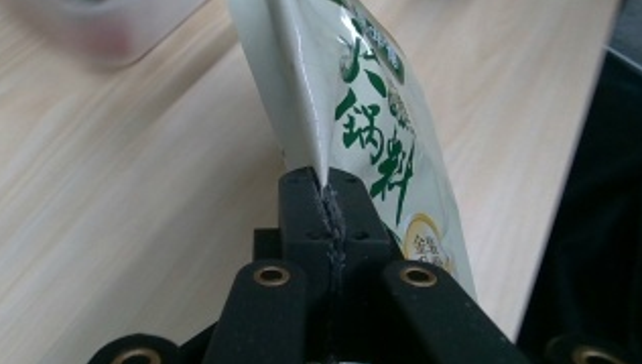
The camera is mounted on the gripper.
Using depth, how far is the surface at (139, 13) from the surface at (506, 19)? About 234 mm.
Using depth, how far is the pouch at (356, 86) from the surface at (139, 245)? About 116 mm.
Using depth, how far is the surface at (263, 188) from the surface at (407, 194)? About 83 mm.
Using depth, how far is the surface at (559, 310) from the surface at (380, 165)? About 193 mm.
I'd like the distance from the camera to the pouch at (356, 86). About 127 mm.
depth check: the surface at (139, 13) vs the surface at (559, 310), which is farther The surface at (559, 310).
distance from camera to the surface at (407, 194)? About 145 mm.
hey which is further back, the surface at (506, 19) or the surface at (263, 188) The surface at (506, 19).
